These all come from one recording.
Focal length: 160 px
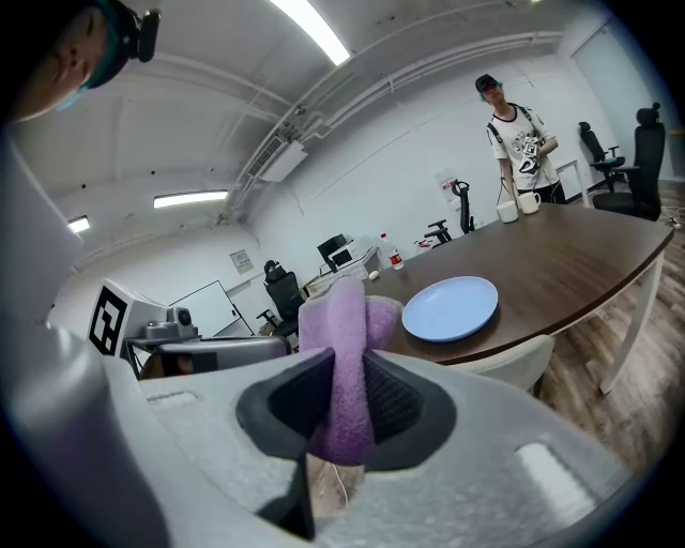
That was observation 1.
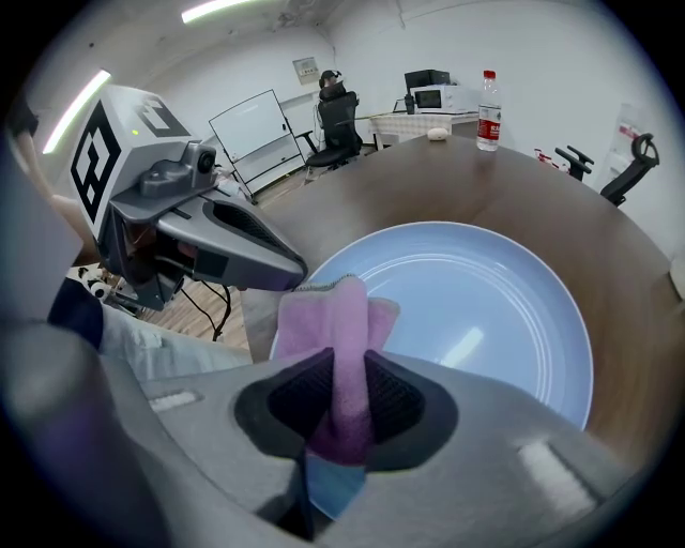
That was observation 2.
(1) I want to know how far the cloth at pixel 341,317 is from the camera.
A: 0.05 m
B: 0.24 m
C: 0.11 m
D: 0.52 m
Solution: C
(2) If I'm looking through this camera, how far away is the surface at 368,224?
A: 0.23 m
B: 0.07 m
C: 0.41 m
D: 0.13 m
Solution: A
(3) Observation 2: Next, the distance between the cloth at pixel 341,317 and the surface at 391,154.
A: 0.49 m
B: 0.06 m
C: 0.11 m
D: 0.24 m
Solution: A
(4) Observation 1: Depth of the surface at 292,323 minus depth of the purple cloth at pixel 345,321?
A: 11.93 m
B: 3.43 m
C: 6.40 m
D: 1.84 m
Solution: D
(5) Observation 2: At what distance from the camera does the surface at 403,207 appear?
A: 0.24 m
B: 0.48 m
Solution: A
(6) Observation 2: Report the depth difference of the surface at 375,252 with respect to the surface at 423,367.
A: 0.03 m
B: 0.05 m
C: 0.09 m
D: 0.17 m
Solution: C
